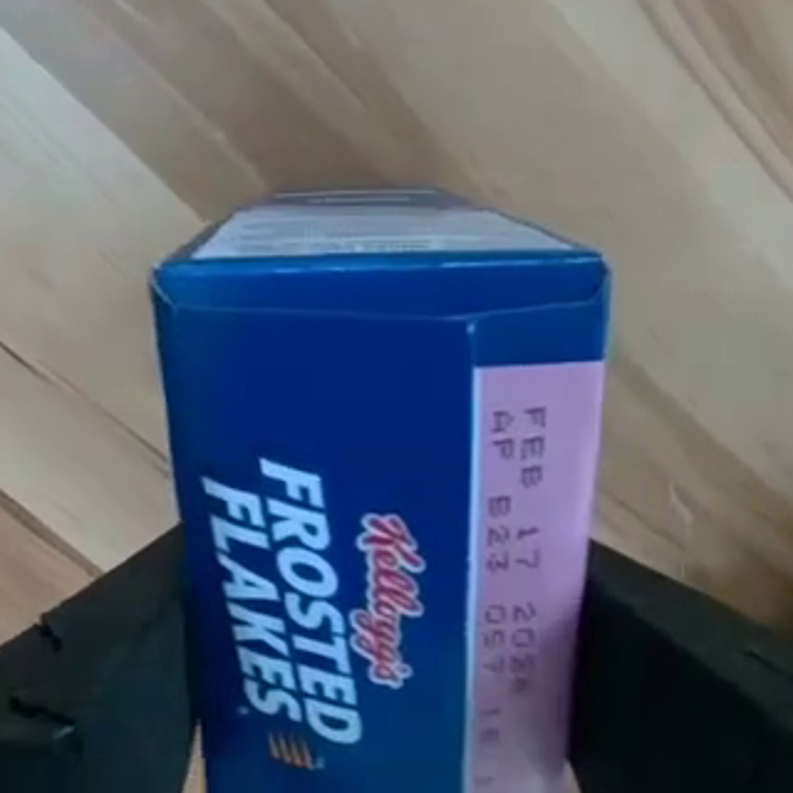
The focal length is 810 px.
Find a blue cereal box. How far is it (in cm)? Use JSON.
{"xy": [387, 320], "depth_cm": 6.9}
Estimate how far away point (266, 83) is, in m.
0.18
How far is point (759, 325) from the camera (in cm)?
19.8
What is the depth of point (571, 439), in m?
0.07
